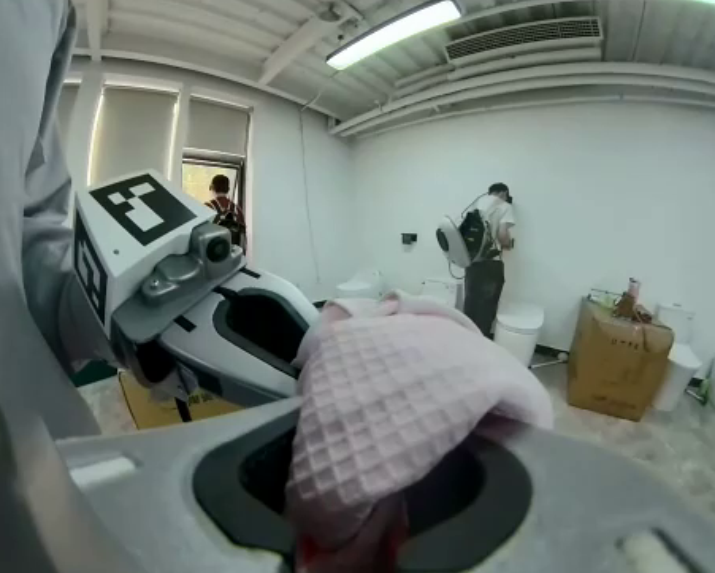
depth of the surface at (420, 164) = 103.0 inches
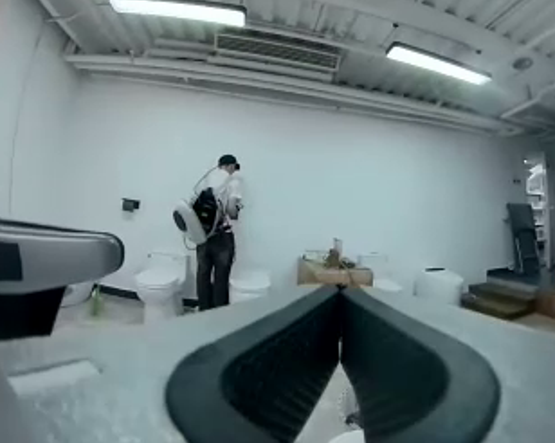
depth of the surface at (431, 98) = 121.4 inches
